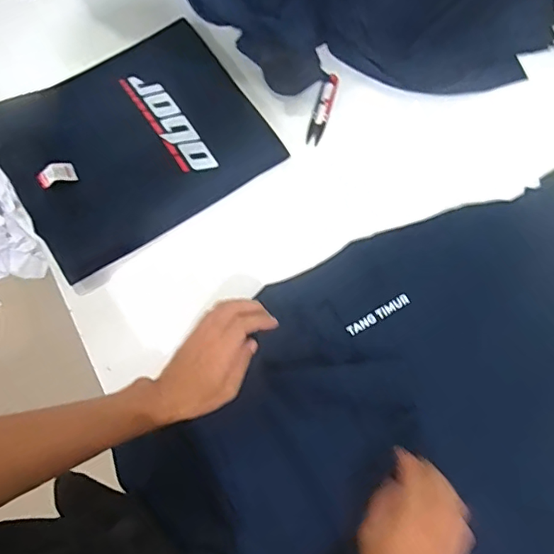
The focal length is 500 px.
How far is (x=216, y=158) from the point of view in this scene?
71.9 cm

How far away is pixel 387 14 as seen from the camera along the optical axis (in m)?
0.722

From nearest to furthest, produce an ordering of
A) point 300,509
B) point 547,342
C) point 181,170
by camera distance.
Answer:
point 300,509 < point 547,342 < point 181,170

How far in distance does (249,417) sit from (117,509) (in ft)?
0.525

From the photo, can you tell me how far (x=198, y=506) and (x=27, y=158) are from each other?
504 millimetres

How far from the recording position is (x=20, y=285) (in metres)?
1.709

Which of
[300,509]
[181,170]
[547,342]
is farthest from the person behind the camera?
[181,170]

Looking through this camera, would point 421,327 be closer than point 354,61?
Yes

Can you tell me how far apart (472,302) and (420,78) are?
359 mm

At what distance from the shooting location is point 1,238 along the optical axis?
1.739m

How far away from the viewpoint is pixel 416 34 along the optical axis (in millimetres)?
731

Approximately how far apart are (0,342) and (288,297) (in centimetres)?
135.6

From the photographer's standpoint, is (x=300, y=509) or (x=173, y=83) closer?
(x=300, y=509)

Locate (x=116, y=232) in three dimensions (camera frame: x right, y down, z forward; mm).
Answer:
(-211, -57, 691)

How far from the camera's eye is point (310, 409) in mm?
560

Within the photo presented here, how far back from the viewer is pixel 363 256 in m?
0.634

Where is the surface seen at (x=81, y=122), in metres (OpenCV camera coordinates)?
(-0.271, -0.214, 0.742)

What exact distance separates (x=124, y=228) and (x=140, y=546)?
0.399 m

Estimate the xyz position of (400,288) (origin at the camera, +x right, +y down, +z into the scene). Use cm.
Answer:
(15.7, 1.5, 61.9)

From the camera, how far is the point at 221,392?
541 mm

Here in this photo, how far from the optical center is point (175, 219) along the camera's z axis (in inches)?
27.46

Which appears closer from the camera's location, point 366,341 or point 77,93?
point 366,341

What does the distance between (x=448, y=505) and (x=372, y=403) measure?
0.454ft
